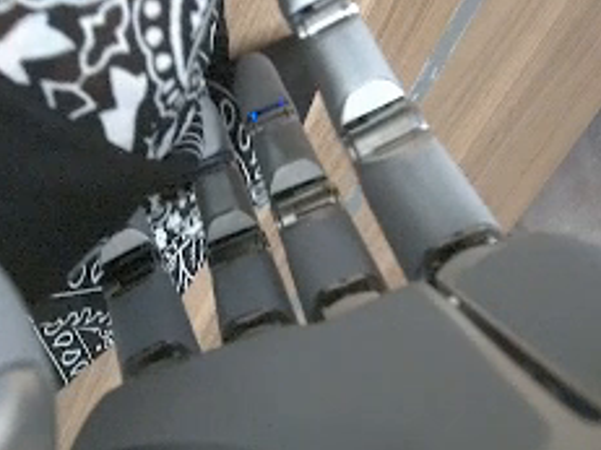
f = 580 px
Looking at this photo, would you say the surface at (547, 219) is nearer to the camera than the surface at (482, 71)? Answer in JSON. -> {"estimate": false}
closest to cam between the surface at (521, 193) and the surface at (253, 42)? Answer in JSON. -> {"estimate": "surface at (253, 42)"}
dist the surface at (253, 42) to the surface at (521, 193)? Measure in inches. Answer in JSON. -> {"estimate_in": 14.2}
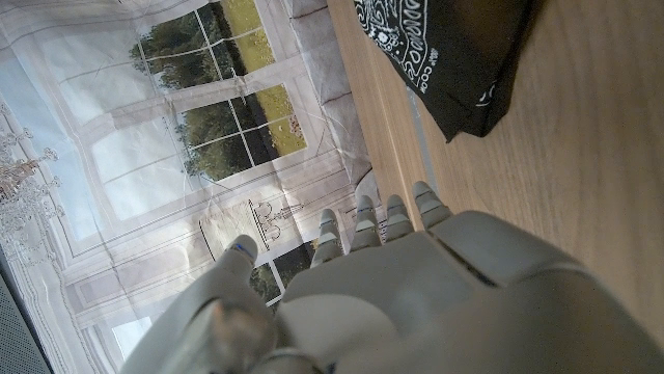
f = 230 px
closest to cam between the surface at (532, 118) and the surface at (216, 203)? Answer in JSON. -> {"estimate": "surface at (532, 118)"}
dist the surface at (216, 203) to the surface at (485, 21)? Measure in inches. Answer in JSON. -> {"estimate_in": 19.2}
